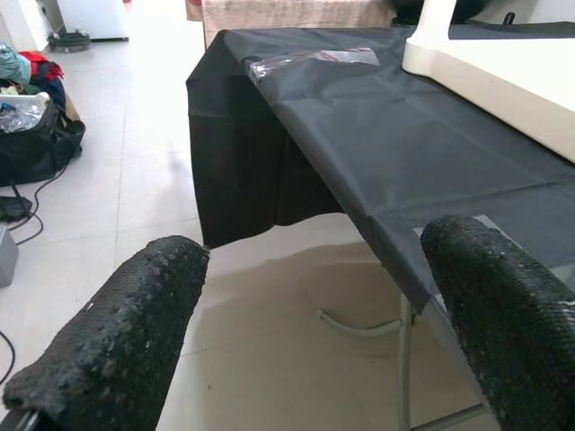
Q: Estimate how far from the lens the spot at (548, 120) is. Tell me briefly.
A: Looking through the camera, the spot at (548, 120) is about 31.0 cm away.
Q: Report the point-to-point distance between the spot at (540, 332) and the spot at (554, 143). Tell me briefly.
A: From the spot at (540, 332) to the spot at (554, 143) it is 30.8 cm.
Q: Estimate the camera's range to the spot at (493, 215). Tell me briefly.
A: In this image, the depth of the spot at (493, 215) is roughly 23.3 cm.
